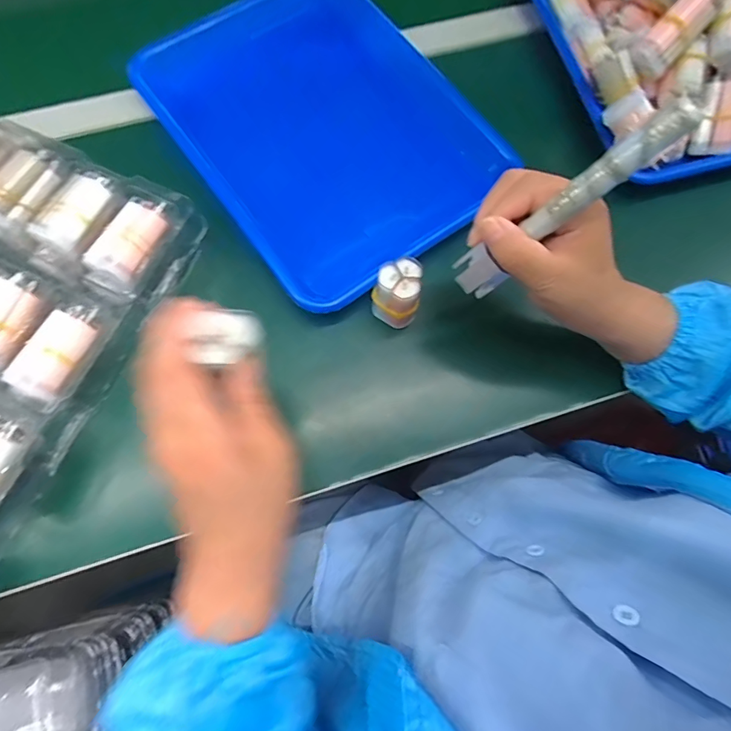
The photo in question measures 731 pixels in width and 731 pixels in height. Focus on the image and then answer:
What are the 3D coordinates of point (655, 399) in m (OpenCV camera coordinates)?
(0.229, 0.027, 0.360)

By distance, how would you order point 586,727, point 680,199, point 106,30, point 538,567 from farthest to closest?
point 106,30 → point 680,199 → point 538,567 → point 586,727

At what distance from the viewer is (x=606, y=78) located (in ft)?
1.444

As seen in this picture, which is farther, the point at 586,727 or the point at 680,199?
the point at 680,199

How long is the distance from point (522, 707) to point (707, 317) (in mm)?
284

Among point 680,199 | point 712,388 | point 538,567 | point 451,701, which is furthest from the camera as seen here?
point 680,199

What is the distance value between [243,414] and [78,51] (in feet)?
5.110

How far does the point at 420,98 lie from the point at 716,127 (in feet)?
0.985

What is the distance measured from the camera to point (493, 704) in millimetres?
208

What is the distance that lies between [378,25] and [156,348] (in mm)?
433

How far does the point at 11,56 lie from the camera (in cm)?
126.2

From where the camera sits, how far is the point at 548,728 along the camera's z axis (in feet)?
0.631

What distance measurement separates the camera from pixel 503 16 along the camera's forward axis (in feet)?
1.722

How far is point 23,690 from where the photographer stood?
0.362 m

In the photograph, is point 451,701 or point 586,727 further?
point 451,701

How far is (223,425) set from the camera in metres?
0.232

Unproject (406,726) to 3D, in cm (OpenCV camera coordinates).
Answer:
(2.0, 17.4, 21.9)

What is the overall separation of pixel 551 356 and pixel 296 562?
0.329 metres

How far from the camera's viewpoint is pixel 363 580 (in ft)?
1.385

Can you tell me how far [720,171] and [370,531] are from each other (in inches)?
19.88

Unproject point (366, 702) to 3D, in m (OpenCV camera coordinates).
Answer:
(0.001, 0.206, 0.278)

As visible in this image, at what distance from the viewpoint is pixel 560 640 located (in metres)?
0.230
